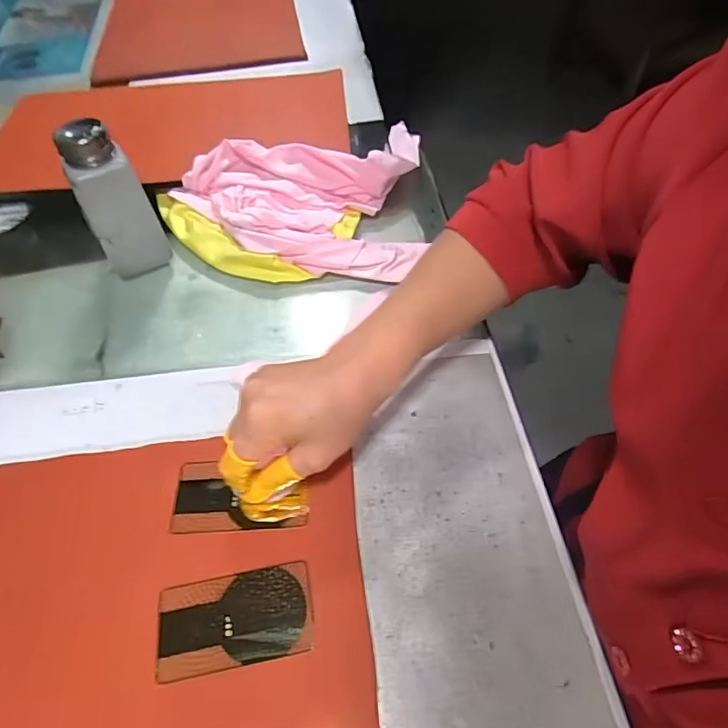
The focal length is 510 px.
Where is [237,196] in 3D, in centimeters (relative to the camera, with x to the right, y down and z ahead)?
(-12.3, -16.2, 49.5)

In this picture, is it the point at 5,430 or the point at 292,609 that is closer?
the point at 292,609

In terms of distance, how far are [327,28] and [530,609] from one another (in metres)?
0.78

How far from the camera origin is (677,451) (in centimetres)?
21.1

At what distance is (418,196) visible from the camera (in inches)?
21.44

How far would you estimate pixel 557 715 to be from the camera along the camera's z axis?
0.26 meters

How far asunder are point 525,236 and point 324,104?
0.47 metres

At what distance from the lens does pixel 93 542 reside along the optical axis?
0.32 m

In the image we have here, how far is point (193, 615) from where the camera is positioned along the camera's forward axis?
0.29 meters

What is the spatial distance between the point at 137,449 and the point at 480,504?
0.24m

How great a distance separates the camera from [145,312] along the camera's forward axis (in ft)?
1.49

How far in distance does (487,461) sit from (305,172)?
0.34 metres

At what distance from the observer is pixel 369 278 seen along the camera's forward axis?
46.0 centimetres

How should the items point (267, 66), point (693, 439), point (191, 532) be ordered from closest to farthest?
point (693, 439), point (191, 532), point (267, 66)

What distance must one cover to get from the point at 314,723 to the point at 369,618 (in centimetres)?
5.7

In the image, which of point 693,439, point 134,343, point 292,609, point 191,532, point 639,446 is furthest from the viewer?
point 134,343

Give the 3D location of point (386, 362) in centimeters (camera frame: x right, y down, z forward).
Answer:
(1.4, -0.1, 31.7)

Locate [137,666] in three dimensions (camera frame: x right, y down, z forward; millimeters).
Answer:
(-123, 164, 277)

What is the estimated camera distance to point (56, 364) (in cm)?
42.7

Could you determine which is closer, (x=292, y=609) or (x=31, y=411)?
(x=292, y=609)

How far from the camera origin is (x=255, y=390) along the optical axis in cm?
29.8

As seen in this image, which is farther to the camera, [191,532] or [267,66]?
[267,66]

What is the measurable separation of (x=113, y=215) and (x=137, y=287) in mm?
68
